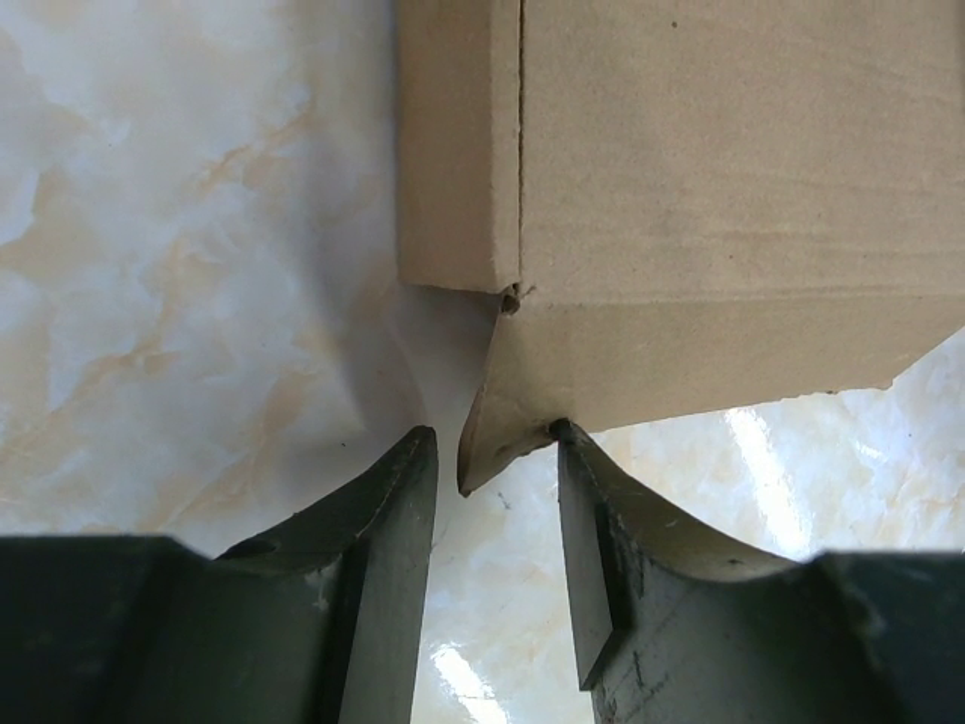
**Question:** Given the gripper's current pointing direction, how far ahead of the fingertips is the box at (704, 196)?
**Answer:** About 1.9 centimeters.

**Question:** Can you confirm the box lies to the right of the end effector? Write 1 for yes and 0 for no.
**Answer:** 1

